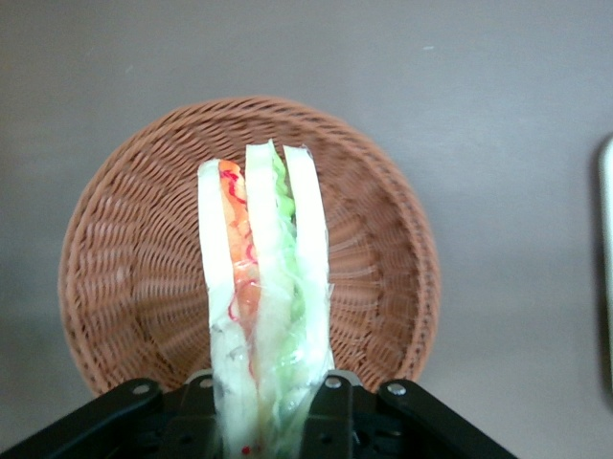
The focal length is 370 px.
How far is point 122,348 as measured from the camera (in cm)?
31.3

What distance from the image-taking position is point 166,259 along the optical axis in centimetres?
32.5

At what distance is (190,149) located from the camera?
0.302 m

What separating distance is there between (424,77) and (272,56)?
0.136 m

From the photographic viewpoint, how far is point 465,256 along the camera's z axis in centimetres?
33.2

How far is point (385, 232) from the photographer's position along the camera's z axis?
29.8 centimetres

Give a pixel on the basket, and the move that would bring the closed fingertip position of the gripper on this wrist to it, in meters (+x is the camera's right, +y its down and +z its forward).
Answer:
[124,277], offset (-0.150, -0.014, 0.161)

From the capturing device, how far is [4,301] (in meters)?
0.344

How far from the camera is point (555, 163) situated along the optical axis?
32.6 cm

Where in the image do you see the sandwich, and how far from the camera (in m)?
(259, 288), 0.116 m

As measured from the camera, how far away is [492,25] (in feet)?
1.057

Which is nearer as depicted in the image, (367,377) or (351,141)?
(351,141)

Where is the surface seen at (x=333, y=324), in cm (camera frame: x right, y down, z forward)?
(2.1, 7.8, 32.1)

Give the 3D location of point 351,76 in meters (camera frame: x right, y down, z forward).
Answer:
(0.037, -0.139, 0.327)

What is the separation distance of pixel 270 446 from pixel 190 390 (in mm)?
29

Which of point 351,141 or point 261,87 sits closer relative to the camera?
point 351,141

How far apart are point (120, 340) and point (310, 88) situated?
27.4cm

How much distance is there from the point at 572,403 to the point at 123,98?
1.614 ft

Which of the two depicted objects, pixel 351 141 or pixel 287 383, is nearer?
pixel 287 383
